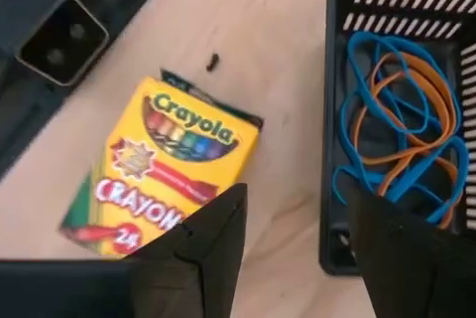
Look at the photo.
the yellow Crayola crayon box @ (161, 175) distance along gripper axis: 2.4 inches.
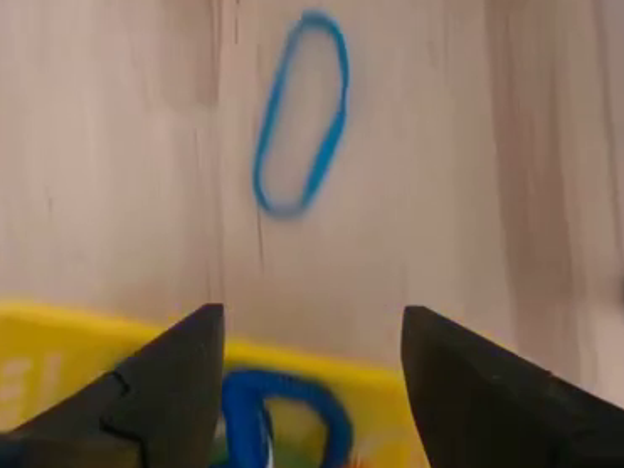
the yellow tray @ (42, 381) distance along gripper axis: 2.0 inches.
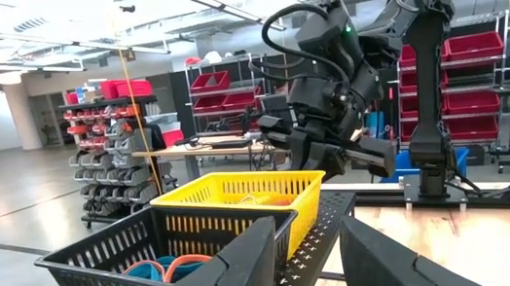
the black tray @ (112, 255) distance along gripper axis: 5.2 inches.
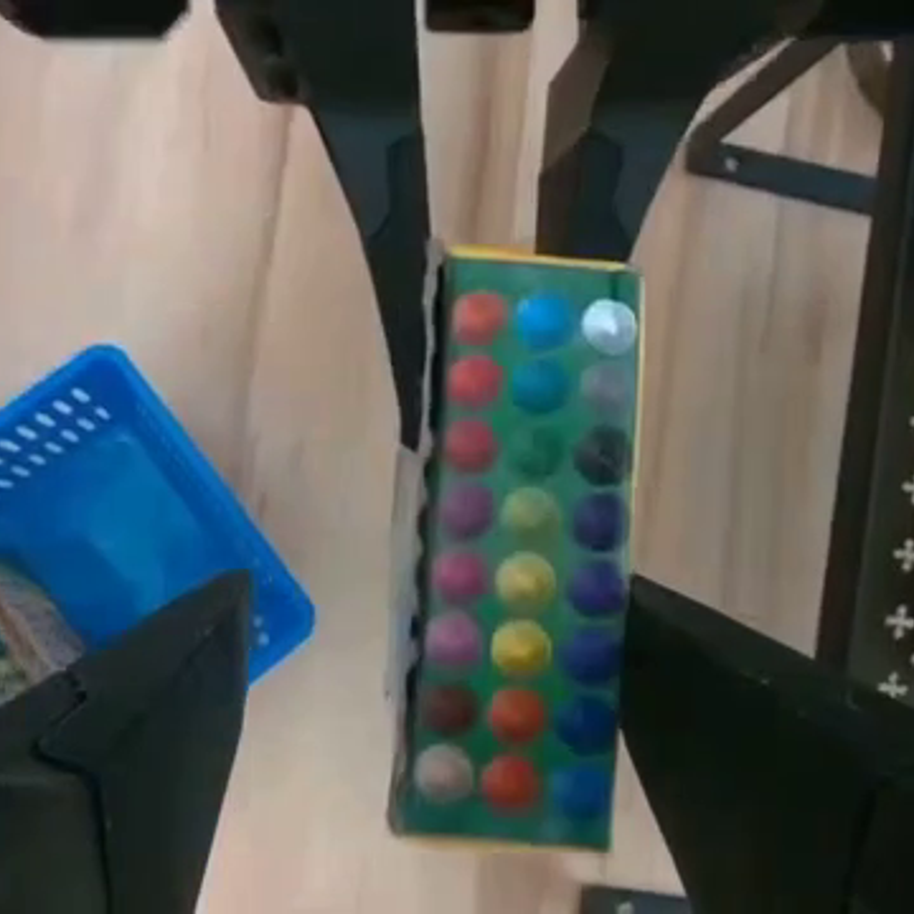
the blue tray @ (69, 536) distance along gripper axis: 7.1 inches.
